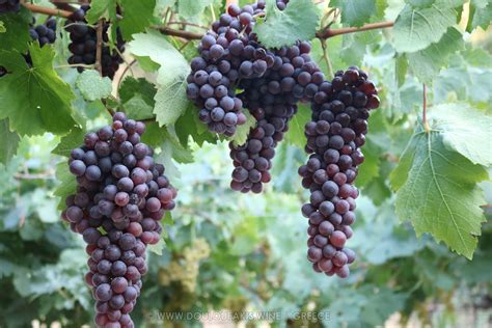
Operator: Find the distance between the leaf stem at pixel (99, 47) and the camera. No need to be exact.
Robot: 43 inches
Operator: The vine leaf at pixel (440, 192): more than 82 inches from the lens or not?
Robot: no
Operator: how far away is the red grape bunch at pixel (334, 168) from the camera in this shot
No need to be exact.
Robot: 39 inches
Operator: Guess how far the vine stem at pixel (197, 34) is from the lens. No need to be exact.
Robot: 44 inches
